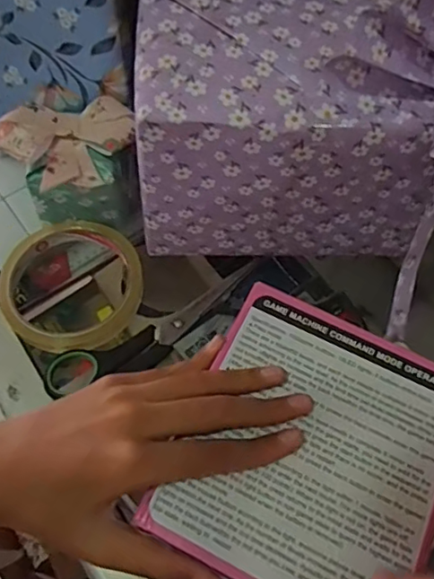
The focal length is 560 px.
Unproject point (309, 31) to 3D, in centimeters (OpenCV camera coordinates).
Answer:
(4.9, -13.5, 29.2)

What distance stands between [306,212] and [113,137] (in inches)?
5.01

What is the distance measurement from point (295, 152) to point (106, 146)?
0.119 meters

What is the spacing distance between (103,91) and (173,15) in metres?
0.087

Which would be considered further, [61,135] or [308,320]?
[61,135]

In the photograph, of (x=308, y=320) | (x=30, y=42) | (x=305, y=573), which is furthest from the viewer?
(x=30, y=42)

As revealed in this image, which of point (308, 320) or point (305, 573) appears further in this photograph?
point (308, 320)

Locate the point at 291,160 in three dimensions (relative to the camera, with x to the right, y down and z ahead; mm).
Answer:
(39, -67, 290)

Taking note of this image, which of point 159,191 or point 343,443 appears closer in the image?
point 343,443

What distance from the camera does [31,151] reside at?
33.2cm

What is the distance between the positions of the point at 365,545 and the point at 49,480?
147 millimetres

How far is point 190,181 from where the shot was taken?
306 mm

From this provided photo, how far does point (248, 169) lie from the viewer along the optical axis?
11.68 inches

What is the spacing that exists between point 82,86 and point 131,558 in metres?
0.285

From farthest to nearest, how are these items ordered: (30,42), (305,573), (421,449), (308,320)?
(30,42)
(308,320)
(421,449)
(305,573)

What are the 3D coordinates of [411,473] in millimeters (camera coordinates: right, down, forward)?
(94, 89, 272)

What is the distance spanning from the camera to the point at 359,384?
291 millimetres

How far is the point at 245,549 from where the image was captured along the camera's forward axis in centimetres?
25.4

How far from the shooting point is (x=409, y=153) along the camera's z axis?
292 millimetres

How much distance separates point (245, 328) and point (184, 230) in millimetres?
81

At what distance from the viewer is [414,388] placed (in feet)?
0.959

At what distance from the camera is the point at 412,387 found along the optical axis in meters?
0.292

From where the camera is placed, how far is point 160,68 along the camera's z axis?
28.1 centimetres
